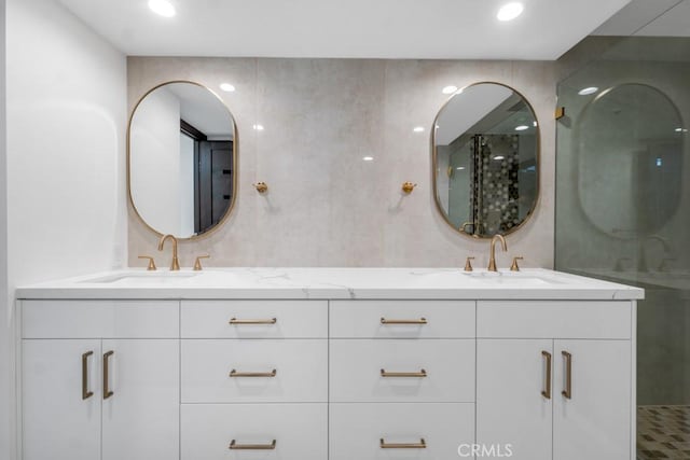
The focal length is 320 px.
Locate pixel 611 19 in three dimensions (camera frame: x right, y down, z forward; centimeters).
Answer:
(141, -111, 170)

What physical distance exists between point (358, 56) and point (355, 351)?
1614 mm

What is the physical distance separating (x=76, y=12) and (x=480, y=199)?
229cm

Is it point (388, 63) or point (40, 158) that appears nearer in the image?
point (40, 158)

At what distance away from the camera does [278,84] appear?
192 centimetres

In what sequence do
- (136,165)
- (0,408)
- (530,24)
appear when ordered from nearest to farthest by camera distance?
(0,408)
(530,24)
(136,165)

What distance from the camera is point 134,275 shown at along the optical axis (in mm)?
1751

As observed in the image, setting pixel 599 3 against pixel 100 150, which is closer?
pixel 599 3

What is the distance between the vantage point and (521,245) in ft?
6.40

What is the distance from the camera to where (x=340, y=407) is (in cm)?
129

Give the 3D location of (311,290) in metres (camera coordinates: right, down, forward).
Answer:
(-0.14, 0.24, 1.29)

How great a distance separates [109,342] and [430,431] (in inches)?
52.4

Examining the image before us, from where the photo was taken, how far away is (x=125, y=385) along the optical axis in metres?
1.28

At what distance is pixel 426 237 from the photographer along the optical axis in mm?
1940

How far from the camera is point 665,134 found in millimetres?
1364

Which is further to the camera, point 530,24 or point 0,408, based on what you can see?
point 530,24

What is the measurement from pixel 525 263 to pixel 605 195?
54 cm

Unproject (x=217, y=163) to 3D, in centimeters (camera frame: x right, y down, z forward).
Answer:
(-76, -40, 191)

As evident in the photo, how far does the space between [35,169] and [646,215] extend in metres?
2.68

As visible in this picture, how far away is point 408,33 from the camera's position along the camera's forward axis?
1.67 m

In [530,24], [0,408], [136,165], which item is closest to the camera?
[0,408]

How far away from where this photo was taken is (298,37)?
171 centimetres

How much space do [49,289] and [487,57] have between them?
2452 millimetres
